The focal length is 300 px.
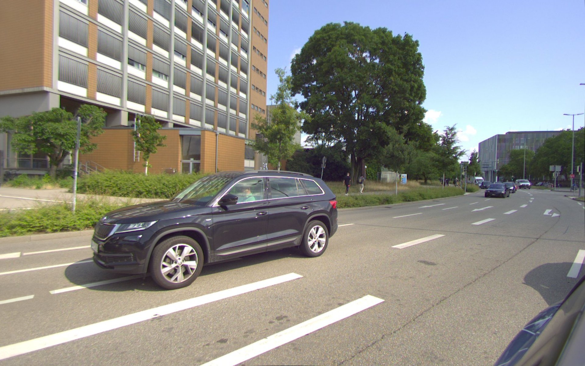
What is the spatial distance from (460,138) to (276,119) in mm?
23511

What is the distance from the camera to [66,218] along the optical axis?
8.10m

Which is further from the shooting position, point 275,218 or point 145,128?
point 145,128

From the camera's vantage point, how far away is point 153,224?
4.08 m

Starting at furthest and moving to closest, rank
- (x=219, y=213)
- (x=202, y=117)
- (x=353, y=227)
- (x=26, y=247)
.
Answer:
1. (x=202, y=117)
2. (x=353, y=227)
3. (x=26, y=247)
4. (x=219, y=213)

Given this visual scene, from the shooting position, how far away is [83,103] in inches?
1110

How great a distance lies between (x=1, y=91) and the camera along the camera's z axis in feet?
86.4

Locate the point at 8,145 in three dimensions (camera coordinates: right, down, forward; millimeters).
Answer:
(-24830, -2845, 26765)

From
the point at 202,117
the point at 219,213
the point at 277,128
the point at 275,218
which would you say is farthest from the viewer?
the point at 202,117

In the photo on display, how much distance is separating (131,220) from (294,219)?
2727mm

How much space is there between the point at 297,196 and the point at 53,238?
6.45 metres

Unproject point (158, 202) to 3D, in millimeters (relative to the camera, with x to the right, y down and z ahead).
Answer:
(-2148, 362, 5014)

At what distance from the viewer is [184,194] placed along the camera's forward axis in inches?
232

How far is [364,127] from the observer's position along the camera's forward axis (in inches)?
1165

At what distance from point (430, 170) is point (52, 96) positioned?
6225cm

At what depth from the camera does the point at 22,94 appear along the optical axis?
25868 mm

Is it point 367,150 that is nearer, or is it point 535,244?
point 535,244

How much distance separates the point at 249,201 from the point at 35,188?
23124 millimetres

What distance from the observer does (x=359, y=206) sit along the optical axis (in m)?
16.5

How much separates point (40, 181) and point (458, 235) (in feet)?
90.3

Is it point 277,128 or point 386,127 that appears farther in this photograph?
point 386,127

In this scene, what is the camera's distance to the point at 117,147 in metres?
27.5

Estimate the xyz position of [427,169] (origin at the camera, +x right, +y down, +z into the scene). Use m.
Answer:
(29.46, -2.03, 64.10)
